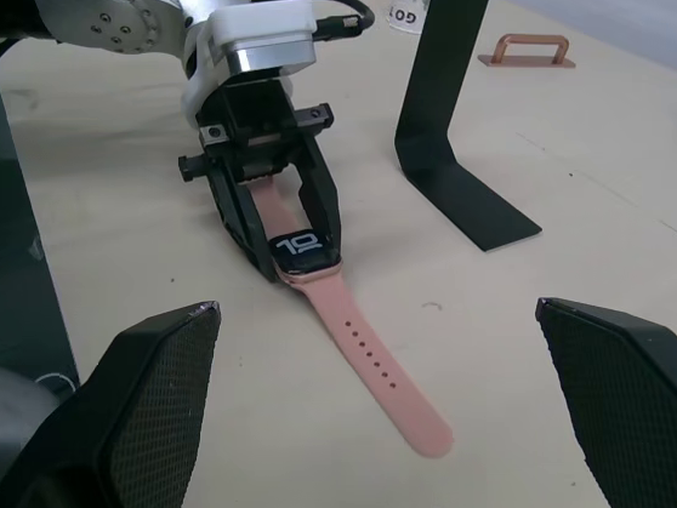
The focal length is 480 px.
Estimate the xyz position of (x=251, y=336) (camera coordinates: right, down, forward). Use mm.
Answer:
(-41, 40, 231)

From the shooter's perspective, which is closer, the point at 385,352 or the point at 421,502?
the point at 421,502

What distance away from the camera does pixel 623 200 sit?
1.246 ft

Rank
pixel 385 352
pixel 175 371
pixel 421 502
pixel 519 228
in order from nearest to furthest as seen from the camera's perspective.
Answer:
pixel 175 371 < pixel 421 502 < pixel 385 352 < pixel 519 228

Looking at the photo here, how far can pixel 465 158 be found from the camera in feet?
1.310

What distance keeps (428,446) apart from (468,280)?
0.111 m

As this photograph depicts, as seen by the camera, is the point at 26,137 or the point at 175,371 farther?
the point at 26,137

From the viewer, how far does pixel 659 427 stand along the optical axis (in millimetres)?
65

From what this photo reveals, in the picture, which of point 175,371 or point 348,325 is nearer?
point 175,371

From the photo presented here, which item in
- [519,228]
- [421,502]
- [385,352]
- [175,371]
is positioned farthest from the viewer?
[519,228]

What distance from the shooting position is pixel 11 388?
376 millimetres

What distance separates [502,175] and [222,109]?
0.233 meters

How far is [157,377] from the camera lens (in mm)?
69

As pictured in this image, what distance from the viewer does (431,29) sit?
30.7 centimetres

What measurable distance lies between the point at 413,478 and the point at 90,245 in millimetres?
208

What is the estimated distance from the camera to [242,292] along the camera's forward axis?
0.250 metres

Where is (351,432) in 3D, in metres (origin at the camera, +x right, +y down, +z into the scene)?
(0.006, 0.075, 0.200)

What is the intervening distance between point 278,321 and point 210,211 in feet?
0.315

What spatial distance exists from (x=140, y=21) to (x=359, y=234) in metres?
0.177

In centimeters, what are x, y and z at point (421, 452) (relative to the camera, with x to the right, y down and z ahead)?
(3.4, 8.2, 19.6)

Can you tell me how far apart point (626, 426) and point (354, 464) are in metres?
0.135

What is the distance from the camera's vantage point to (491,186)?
37.1cm

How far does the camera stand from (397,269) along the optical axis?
278 millimetres
